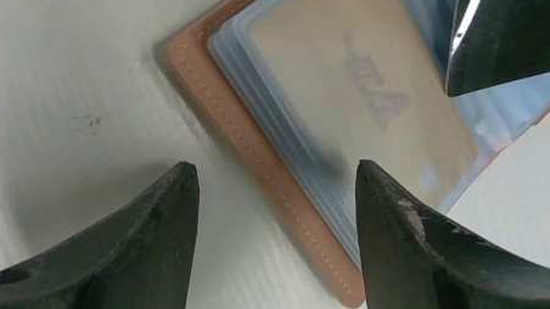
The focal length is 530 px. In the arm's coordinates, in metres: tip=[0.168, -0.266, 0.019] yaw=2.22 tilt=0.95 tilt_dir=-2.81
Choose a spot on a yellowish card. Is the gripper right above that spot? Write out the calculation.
Yellowish card: at (340, 43)
Spot straight below the gripper: (269, 172)
Error right in the picture ~ 0.021 m
Error up in the picture ~ 0.038 m
Picture right, in the arm's axes = (cos(yaw), sin(yaw)) = (cos(2.22), sin(2.22)) = (-0.605, 0.797)
Picture up, in the arm's axes = (-sin(yaw), cos(yaw)) = (-0.797, -0.605)
Move = error right * picture right + error up * picture up = 0.021 * (-0.605, 0.797) + 0.038 * (-0.797, -0.605) = (-0.043, -0.006) m
Goal = tip + move = (0.168, -0.266) + (-0.043, -0.006) = (0.125, -0.272) m
Distance to move = sqrt((-0.043)**2 + (-0.006)**2) = 0.043 m
Lined up (within 0.02 m)? 0.043 >= 0.02, so no
